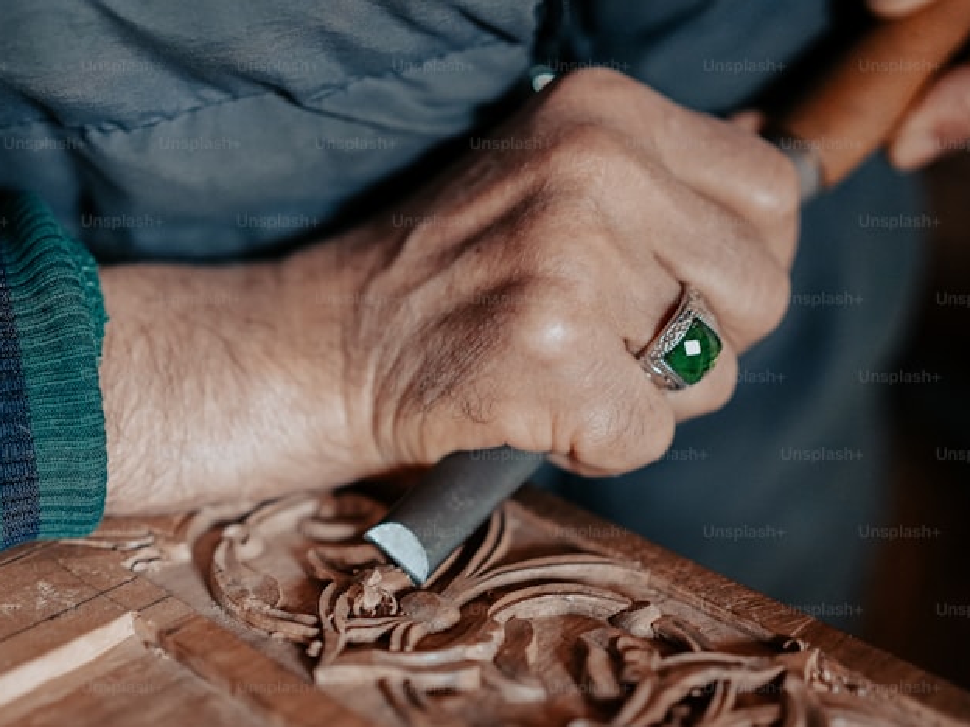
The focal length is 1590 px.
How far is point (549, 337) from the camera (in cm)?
41.9
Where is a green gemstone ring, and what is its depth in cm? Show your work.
Location: (683, 345)
Endpoints: (664, 387), (703, 299)
Size in pixels = sqrt((703 - 664)**2 + (387 - 299)**2) = 96 px
True size ~ 2.7 cm
Depth = focal length * true size / size in pixels = 1590 * 2.7 / 96 = 44.7 cm
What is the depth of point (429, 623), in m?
0.40
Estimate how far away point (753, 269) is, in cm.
45.4
